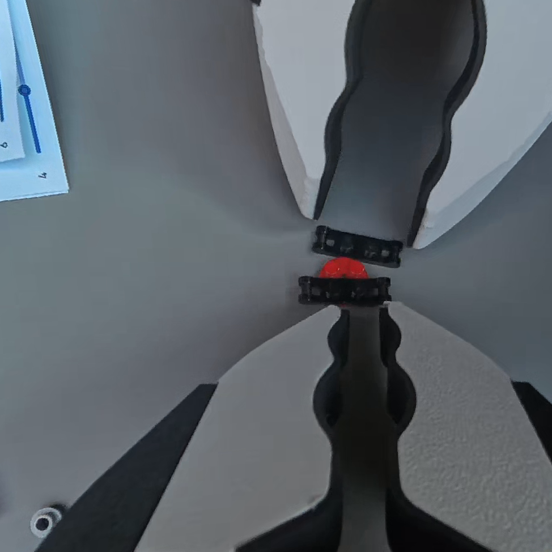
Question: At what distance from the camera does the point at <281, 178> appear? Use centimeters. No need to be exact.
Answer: 16 centimeters

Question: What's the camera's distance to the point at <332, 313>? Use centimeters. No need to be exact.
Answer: 12 centimeters

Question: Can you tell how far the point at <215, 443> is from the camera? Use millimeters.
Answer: 80 millimeters

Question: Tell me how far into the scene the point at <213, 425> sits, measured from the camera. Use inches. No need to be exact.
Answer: 3 inches

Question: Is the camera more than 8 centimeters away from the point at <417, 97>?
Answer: Yes

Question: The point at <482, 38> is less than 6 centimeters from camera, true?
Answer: No

